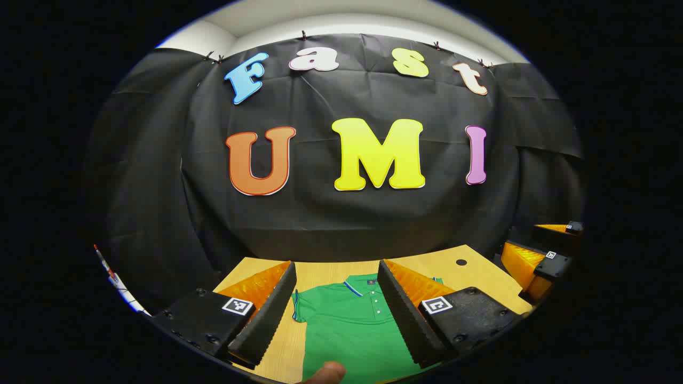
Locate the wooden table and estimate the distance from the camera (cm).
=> 469,269, 45.7 cm
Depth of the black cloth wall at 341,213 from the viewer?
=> 62.0 cm
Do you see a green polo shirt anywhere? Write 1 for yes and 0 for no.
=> 1
